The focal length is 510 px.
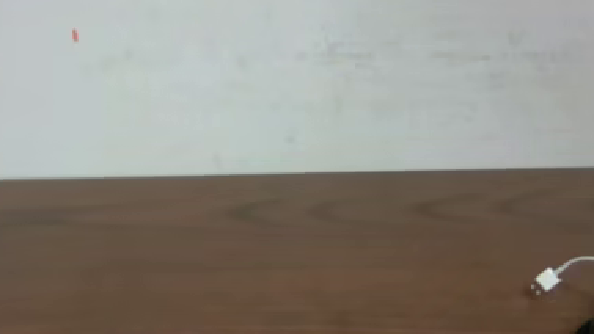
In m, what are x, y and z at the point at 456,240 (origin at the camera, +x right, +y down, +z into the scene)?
(0.154, 0.072, 0.486)

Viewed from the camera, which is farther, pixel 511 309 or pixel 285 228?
pixel 285 228

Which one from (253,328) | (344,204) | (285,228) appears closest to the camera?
(253,328)

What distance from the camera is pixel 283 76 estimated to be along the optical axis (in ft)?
1.924

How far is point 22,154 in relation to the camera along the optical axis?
0.610m

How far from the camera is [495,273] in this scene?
17.15 inches

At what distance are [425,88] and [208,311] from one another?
36.4cm

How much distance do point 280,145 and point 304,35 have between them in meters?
0.130

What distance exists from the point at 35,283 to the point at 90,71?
0.825 feet

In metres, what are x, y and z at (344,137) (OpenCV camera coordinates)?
(0.058, -0.035, 0.618)

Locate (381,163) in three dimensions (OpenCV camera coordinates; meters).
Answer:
(0.104, -0.003, 0.634)

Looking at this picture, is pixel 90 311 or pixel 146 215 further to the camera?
pixel 146 215

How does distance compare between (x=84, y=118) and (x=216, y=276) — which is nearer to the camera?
(x=216, y=276)

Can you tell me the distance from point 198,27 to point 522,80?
0.375 metres

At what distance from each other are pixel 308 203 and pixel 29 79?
33.8 centimetres

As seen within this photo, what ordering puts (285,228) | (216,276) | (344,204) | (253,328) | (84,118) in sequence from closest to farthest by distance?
1. (253,328)
2. (216,276)
3. (285,228)
4. (344,204)
5. (84,118)

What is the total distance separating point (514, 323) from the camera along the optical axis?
0.374 m

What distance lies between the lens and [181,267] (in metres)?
0.449

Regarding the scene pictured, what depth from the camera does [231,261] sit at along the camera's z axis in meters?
0.456

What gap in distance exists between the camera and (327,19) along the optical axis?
1.856ft

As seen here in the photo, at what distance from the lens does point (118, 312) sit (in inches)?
15.34

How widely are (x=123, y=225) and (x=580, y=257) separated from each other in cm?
44.3

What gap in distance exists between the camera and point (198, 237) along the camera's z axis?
1.623 feet
